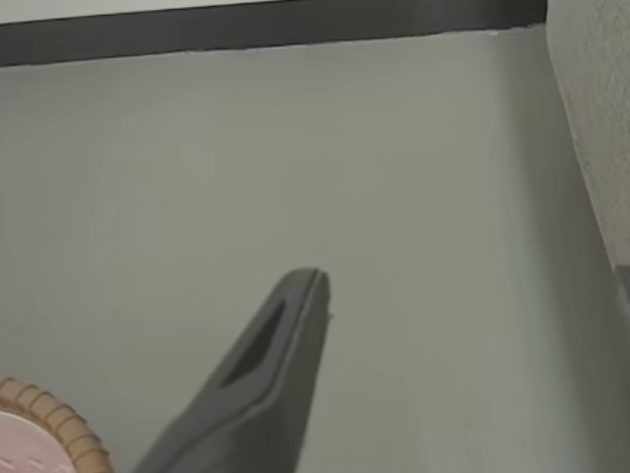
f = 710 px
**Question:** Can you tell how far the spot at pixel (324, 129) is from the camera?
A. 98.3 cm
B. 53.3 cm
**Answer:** B. 53.3 cm

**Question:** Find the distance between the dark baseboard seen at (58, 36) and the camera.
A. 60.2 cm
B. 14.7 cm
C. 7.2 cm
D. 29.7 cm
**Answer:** A. 60.2 cm

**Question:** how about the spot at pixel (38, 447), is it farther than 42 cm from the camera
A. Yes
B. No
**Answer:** B. No

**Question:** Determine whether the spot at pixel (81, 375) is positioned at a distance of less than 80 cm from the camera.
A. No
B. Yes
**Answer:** B. Yes

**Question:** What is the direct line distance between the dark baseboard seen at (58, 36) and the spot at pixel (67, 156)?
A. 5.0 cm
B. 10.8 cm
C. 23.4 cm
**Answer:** B. 10.8 cm

